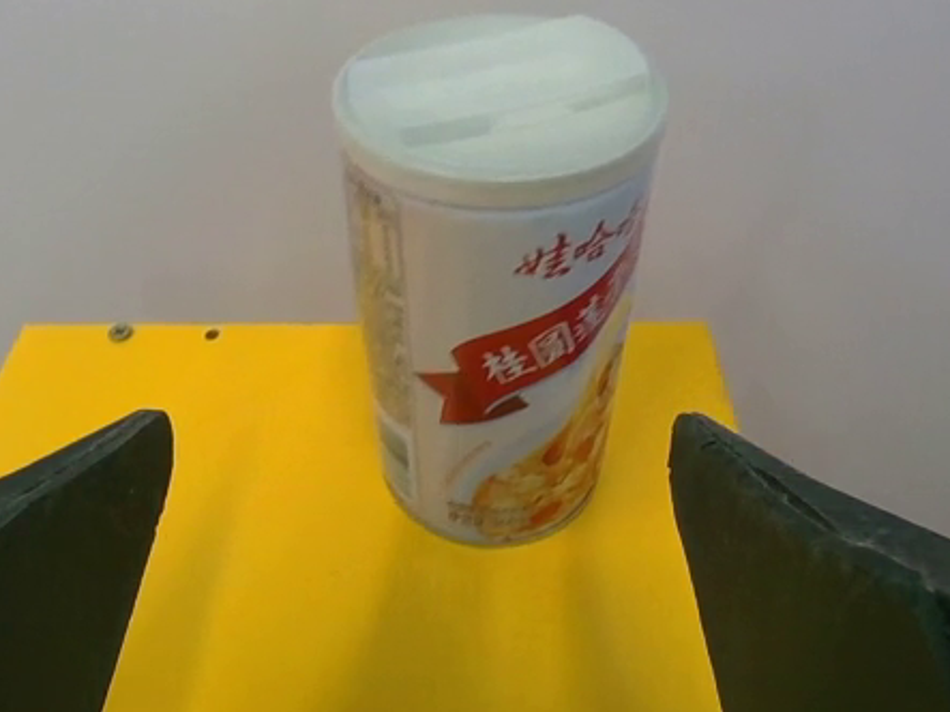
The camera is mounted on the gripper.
Q: How much do the fingers need to go left or right to get in line with the small white-lidded can at (498, 136)?
A: right 1.5 cm
Q: Along the gripper's pointing direction, how far is the fingertip plane from the small white-lidded can at (498, 136)?
A: about 4.1 cm
